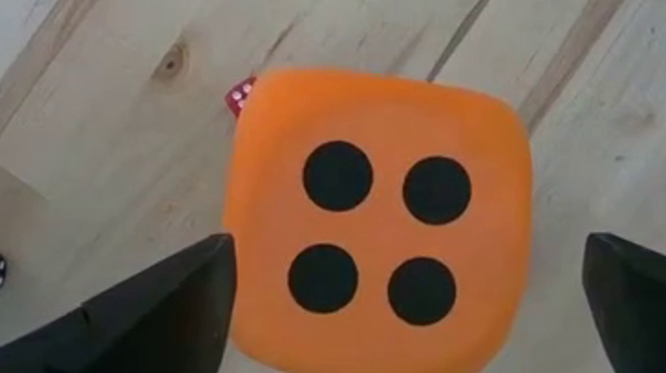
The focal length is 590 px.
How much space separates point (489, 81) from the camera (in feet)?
0.734

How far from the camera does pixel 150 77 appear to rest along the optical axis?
0.222 metres

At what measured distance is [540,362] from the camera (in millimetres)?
232

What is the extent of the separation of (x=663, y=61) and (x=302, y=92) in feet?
0.520

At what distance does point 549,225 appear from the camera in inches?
8.97

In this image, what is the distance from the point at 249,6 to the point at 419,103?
0.334ft

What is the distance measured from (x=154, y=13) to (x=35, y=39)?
0.044m

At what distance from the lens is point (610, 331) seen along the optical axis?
0.316 ft

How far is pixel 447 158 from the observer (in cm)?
14.6

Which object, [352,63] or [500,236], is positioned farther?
[352,63]

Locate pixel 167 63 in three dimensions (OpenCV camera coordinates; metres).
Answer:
(-0.062, -0.046, 0.221)

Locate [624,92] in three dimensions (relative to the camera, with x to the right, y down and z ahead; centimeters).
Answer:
(11.4, -3.7, 22.5)

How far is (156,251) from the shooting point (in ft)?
0.742

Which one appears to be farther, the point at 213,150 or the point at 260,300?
the point at 213,150

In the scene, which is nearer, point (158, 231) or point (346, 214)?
point (346, 214)

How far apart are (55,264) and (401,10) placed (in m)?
0.161

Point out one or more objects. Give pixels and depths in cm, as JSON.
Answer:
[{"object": "orange die", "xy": [379, 229], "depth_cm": 14.7}]

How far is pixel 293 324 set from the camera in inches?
5.83
